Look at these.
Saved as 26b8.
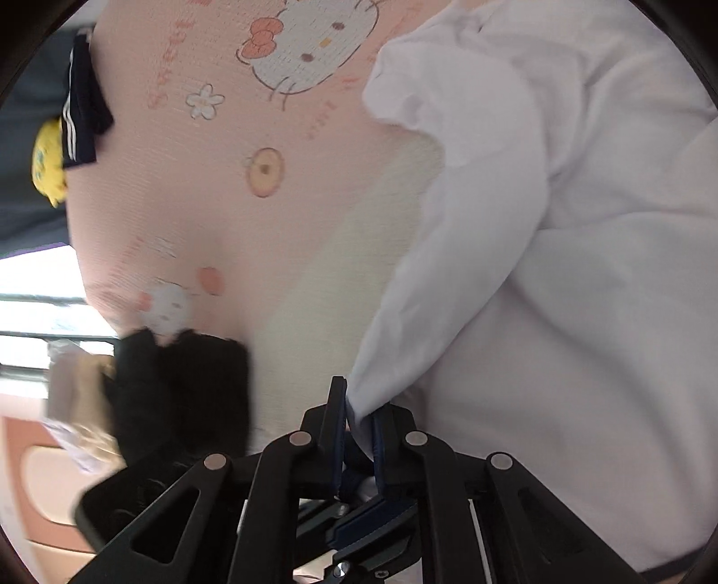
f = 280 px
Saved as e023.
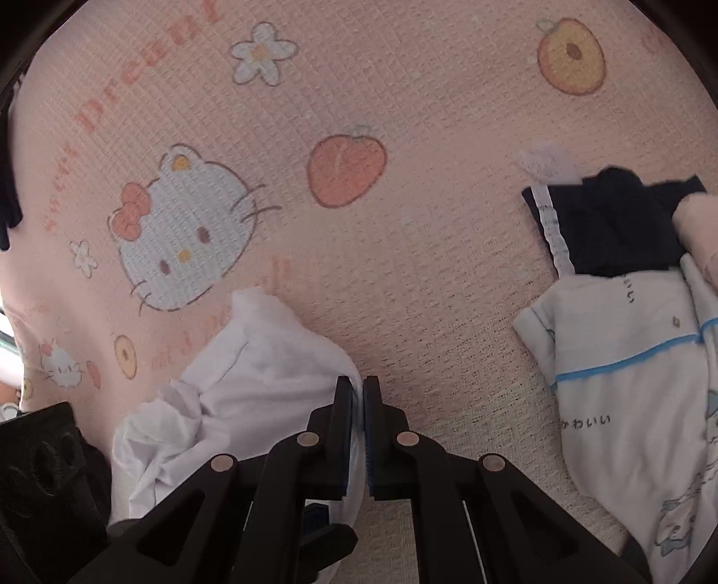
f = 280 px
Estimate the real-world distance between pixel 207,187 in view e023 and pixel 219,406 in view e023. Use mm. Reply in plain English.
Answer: About 165 millimeters apart.
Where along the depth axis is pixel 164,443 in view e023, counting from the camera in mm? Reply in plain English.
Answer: Close to 147 millimeters.
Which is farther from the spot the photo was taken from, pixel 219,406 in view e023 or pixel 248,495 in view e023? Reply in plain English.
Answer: That's pixel 219,406 in view e023.
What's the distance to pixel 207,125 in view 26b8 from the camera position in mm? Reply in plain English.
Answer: Looks like 287 millimeters.
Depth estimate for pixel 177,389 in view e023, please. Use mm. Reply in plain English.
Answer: About 169 millimeters.
